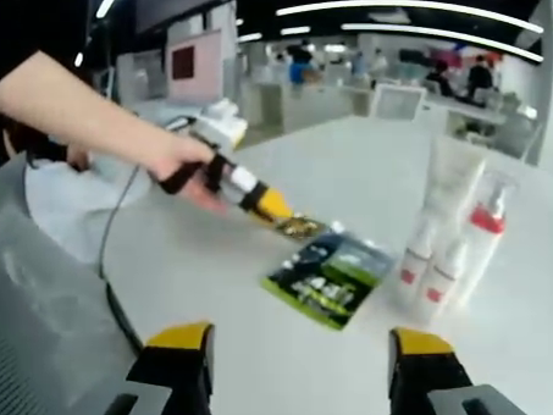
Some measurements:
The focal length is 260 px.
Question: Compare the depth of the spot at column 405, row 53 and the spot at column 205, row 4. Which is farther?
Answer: spot at column 405, row 53

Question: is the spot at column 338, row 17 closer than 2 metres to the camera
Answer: No

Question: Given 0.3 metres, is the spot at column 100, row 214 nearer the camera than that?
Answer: No

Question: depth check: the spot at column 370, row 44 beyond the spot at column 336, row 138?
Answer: Yes

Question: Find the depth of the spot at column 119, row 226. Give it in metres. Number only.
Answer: 0.438

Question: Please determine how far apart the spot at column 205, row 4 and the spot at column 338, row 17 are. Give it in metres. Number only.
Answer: 4.212

